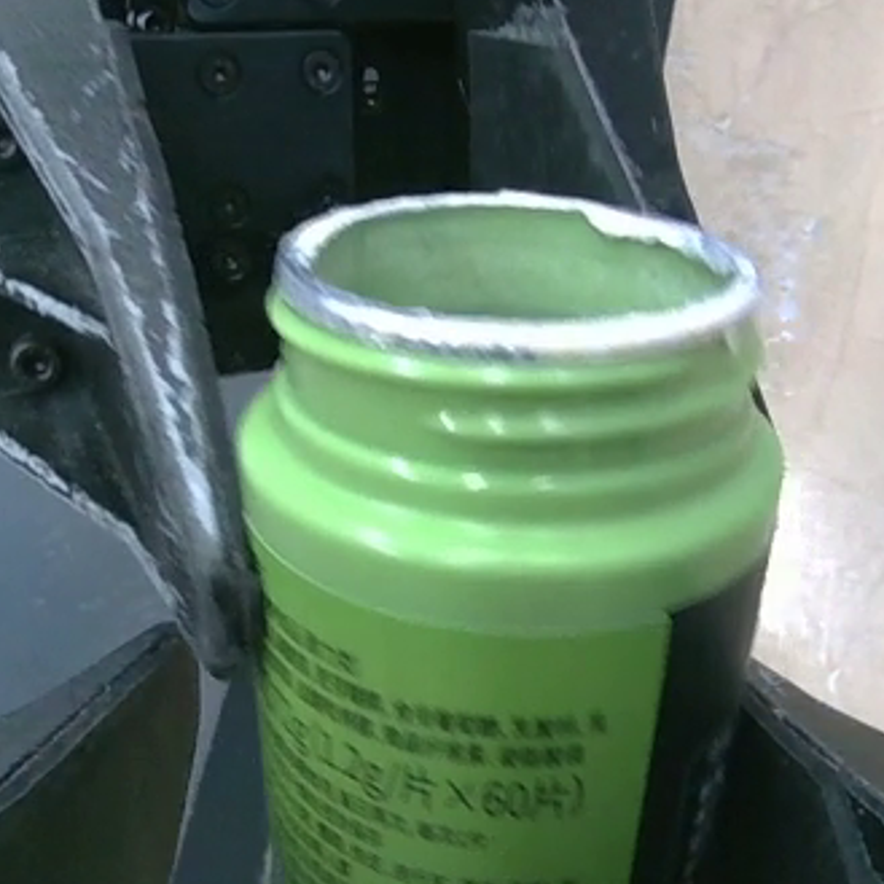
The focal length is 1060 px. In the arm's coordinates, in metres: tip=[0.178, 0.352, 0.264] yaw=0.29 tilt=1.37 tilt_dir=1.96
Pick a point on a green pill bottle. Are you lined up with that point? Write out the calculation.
Green pill bottle: at (495, 745)
Spot straight below the gripper: (425, 643)
Error right in the image ≈ 0.031 m
Error up in the image ≈ -0.029 m
Image right, in the arm's axes = (cos(yaw), sin(yaw)) = (cos(0.29), sin(0.29)) = (0.958, 0.286)
Image up, in the arm's axes = (-sin(yaw), cos(yaw)) = (-0.286, 0.958)
Move = error right · image right + error up · image up = 0.031 · (0.958, 0.286) + (-0.029) · (-0.286, 0.958) = (0.038, -0.019) m
Target = tip + move = (0.178, 0.352) + (0.038, -0.019) = (0.216, 0.333) m
Distance to move = √(0.038² + (-0.019)²) = 0.042 m
Lined up (within 0.02 m)? 0.042 ≥ 0.02, so no
